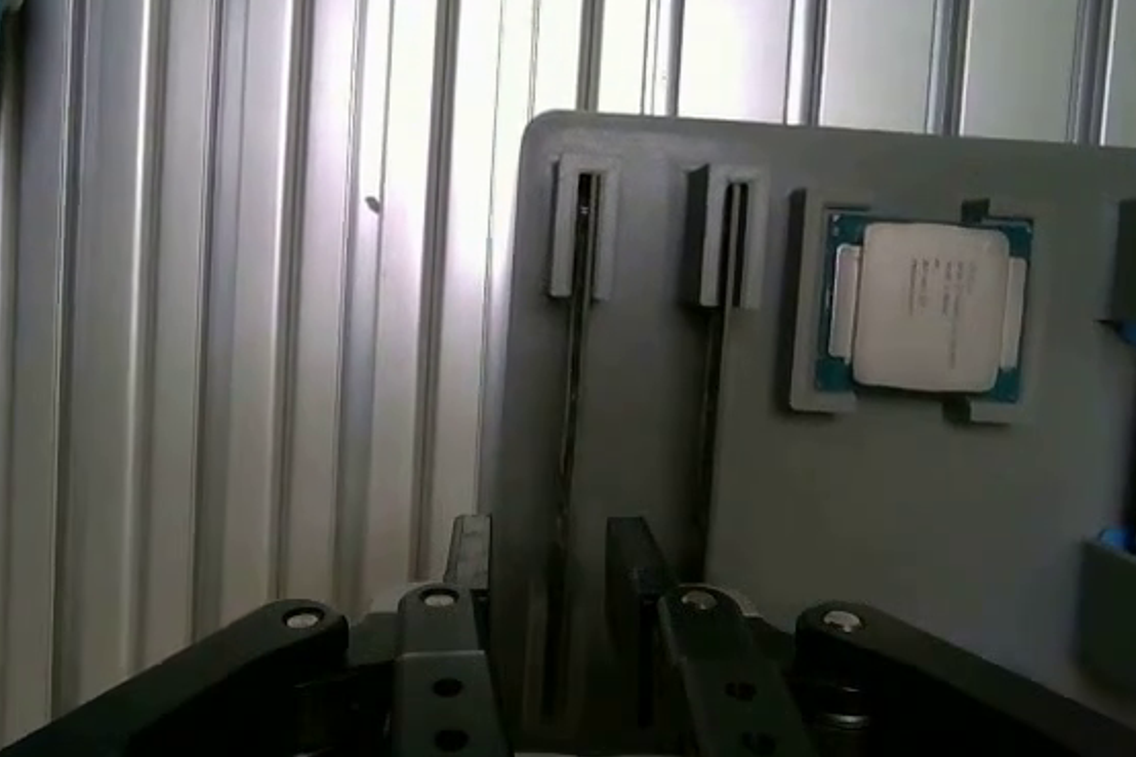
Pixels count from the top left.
**From this photo, how wide is the square silver processor chip located at column 929, row 325? A rough figure will do.**
Probably around 38 millimetres.

**Let me know the depth of the square silver processor chip located at column 929, row 325. A rough figure will do.**
Close to 204 millimetres.

